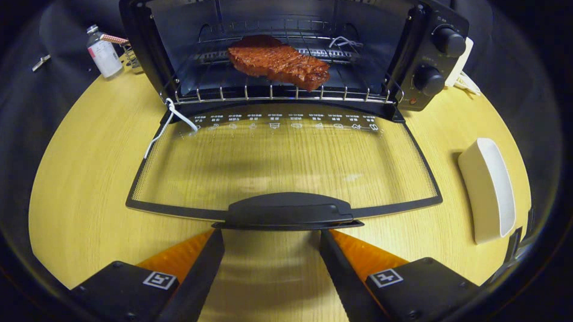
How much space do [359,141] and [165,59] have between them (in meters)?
0.223

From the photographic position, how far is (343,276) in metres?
0.089

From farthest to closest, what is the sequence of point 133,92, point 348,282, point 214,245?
1. point 133,92
2. point 214,245
3. point 348,282

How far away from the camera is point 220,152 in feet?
0.641

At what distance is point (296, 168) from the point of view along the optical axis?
18.7 centimetres

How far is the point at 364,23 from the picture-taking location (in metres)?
0.183

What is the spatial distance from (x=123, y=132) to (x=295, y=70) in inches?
10.01

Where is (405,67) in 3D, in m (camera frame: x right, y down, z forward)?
(0.129, -0.110, 0.158)

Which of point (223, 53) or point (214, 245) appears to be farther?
point (223, 53)

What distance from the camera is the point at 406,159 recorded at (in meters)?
0.194

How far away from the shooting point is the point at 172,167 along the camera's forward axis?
0.610 feet

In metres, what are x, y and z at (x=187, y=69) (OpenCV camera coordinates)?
(-0.115, -0.125, 0.188)

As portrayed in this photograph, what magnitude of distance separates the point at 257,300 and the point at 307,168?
5.77 inches

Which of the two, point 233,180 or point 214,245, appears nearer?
point 214,245

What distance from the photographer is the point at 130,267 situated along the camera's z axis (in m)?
0.061

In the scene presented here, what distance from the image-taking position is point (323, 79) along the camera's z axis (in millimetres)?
134

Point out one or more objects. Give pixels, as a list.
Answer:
- wire rack (276, 90)
- door handle (288, 211)
- white cord (183, 118)
- wooden table (77, 182)
- small clear bottle (103, 52)
- white rectangular dish (488, 191)

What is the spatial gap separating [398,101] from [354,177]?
0.123 metres
